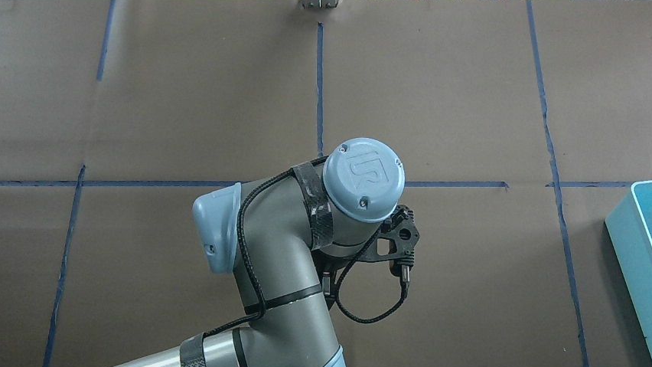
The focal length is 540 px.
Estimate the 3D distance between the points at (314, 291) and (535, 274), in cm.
49.7
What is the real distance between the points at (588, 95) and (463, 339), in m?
0.518
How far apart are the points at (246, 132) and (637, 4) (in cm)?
79.6
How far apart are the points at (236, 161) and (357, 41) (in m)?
0.332
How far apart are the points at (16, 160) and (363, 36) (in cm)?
65.5
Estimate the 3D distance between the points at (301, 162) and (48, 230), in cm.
42.3
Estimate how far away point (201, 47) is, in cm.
99.4
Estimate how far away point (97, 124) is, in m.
0.936
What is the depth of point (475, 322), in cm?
82.1
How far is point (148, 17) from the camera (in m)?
1.021
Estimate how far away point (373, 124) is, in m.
0.937
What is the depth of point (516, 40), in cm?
101.3
